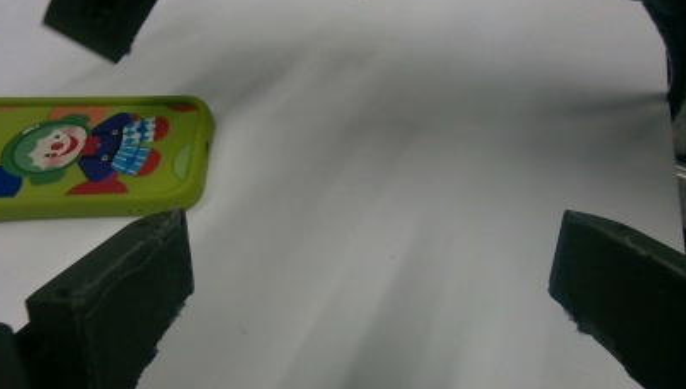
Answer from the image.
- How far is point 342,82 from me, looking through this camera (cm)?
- Depth: 25.4 cm.
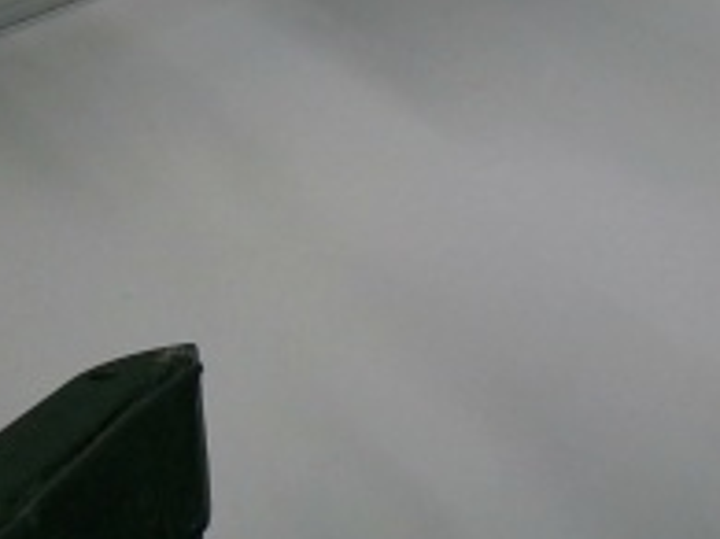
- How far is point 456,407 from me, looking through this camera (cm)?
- Depth: 17.7 cm.
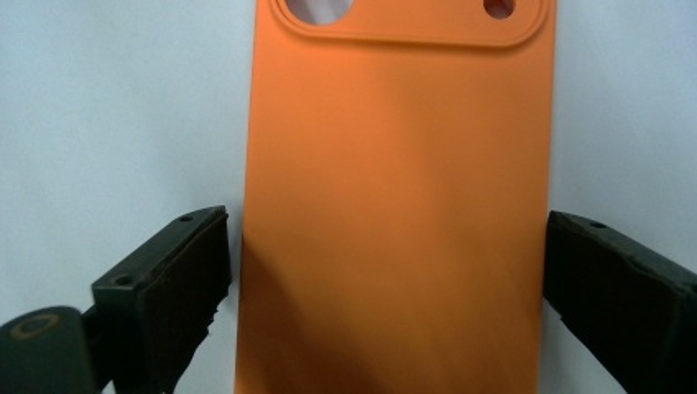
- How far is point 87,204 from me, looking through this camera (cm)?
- Depth: 10.1 cm.
